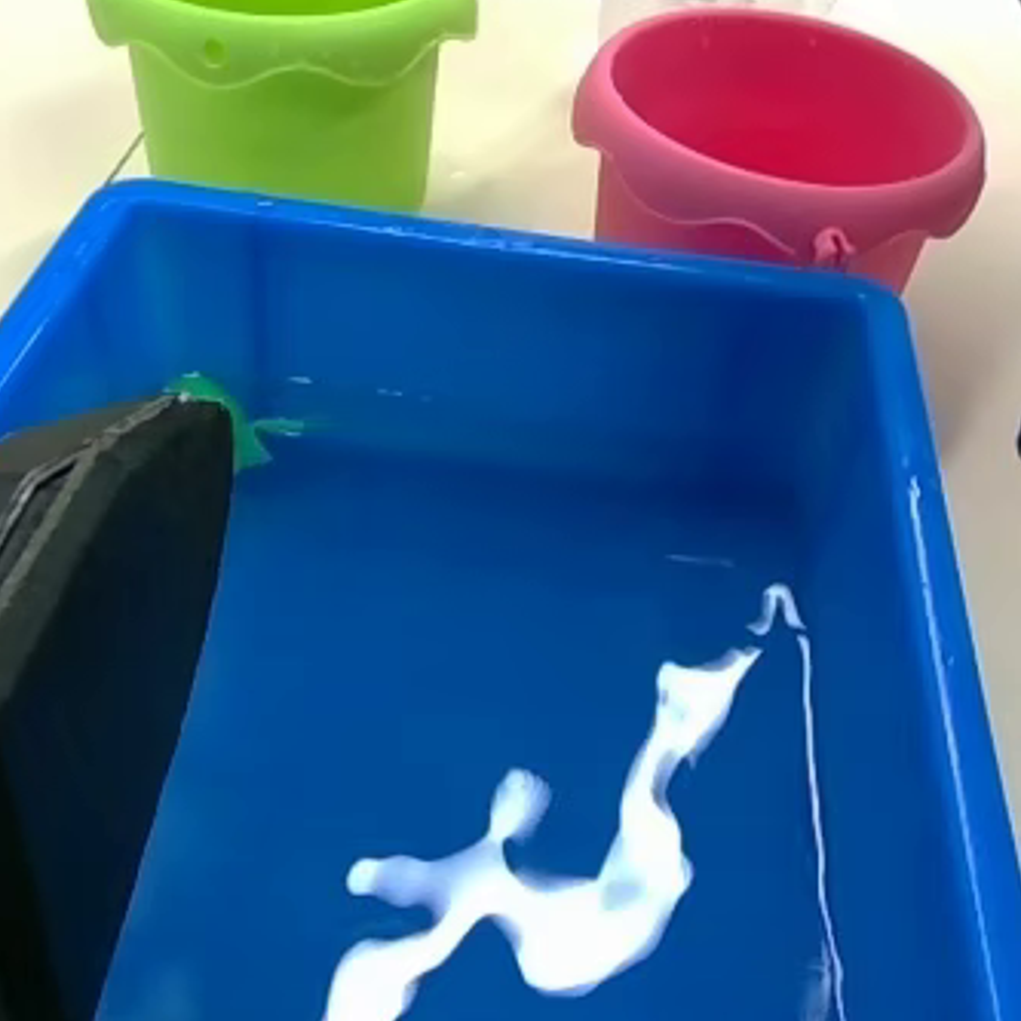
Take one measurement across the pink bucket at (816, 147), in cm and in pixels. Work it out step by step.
Physical size ≈ 10.6 cm
Opposite edges: (574, 106), (982, 176)
Size in the image = sqrt((982 - 574)^2 + (176 - 106)^2) = 414 px
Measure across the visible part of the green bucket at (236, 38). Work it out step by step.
Physical size ≈ 9.3 cm
Opposite edges: (94, 20), (437, 65)
Size in the image = sqrt((437 - 94)^2 + (65 - 20)^2) = 346 px
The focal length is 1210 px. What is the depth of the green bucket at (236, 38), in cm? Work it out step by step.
Distance = focal length * physical size / size in the image = 1210 * 9.3 / 346 = 32.5 cm
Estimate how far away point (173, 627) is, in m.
0.083
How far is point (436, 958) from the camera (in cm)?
21.6
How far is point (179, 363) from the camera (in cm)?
30.4
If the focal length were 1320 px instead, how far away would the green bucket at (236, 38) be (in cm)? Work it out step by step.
Distance = focal length * physical size / size in the image = 1320 * 9.3 / 346 = 35.5 cm
